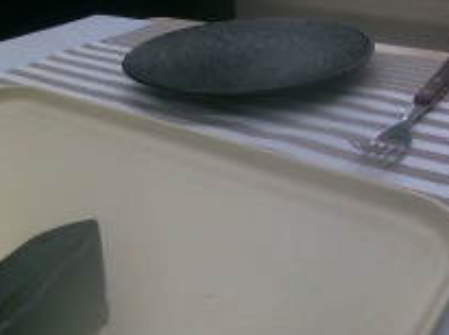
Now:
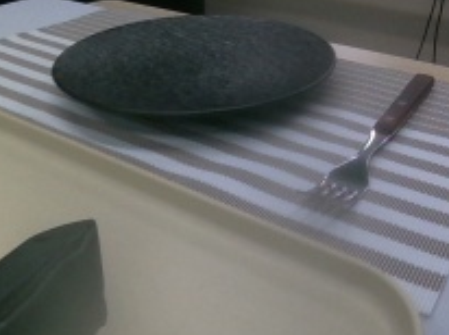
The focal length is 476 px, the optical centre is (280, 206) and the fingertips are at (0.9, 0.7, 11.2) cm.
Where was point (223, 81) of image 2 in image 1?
[272, 71]
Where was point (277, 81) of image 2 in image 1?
[322, 68]
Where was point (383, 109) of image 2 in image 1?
[419, 87]
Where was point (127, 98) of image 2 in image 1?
[189, 85]
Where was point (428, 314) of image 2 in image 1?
out of view
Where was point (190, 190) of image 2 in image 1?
[257, 149]
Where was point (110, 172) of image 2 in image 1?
[184, 141]
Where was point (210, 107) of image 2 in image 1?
[263, 86]
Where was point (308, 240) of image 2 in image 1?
[364, 180]
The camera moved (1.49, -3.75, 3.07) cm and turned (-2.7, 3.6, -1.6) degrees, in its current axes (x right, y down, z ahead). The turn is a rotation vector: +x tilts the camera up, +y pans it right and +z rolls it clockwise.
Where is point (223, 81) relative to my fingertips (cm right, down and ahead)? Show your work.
Match in image 1: (272, 71)
Lens distortion: small
Corrected for the turn = (272, 71) rotated by (2.7, -3.6, 1.6) degrees = (246, 45)
Shift in y = 45 - 81 = -36 px
Pixels from centre = 45 - 206 = -161 px
Depth = (focal length * move down - pixels from centre * move ahead) / shift = (476 * (-3.75) - (-161) * 3.07) / (-36) = (-1785 - (-494.27)) / (-36) = -1290.73 / (-36) = 35.9 cm
Right of the camera = (x - centre x) * depth / focal length = (223 - 280) * 35.9 / 476 = -4.3 cm
Down from the camera = (y - centre y) * depth / focal length = (81 - 206) * 35.9 / 476 = -9.4 cm
Offset = (right, down, depth) - fingertips = (-4.3, -9.4, 35.9) - (0.9, 0.7, 11.2) = (-5.2, -10.1, 24.7) cm
Would the fingertips close on that exact spot? no
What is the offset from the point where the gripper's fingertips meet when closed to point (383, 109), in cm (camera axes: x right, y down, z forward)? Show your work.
Match in image 1: (419, 87)
Lens distortion: small
Corrected for the turn = (419, 87) rotated by (2.7, -3.6, 1.6) degrees = (392, 69)
Shift in y = 69 - 109 = -40 px
Pixels from centre = 69 - 206 = -137 px
Depth = (focal length * move down - pixels from centre * move ahead) / shift = (476 * (-3.75) - (-137) * 3.07) / (-40) = (-1785 - (-420.59)) / (-40) = -1364.41 / (-40) = 34.1 cm
Right of the camera = (x - centre x) * depth / focal length = (383 - 280) * 34.1 / 476 = 7.4 cm
Down from the camera = (y - centre y) * depth / focal length = (109 - 206) * 34.1 / 476 = -6.9 cm
Offset = (right, down, depth) - fingertips = (7.4, -6.9, 34.1) - (0.9, 0.7, 11.2) = (6.5, -7.6, 22.9) cm
Would the fingertips close on that exact spot? no
